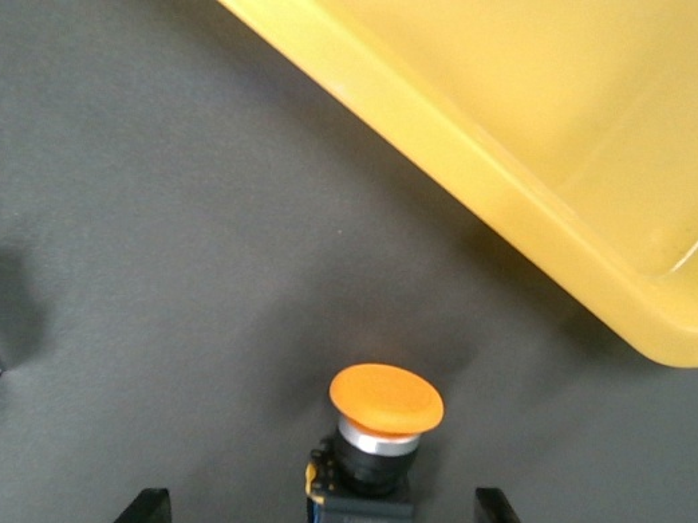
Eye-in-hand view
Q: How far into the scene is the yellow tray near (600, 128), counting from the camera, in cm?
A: 17.3 centimetres
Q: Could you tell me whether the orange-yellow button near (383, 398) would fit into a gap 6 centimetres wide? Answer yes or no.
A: yes
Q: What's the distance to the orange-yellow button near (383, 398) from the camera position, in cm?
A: 16.1 centimetres
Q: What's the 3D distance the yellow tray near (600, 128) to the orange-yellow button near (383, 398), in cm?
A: 11.6 centimetres
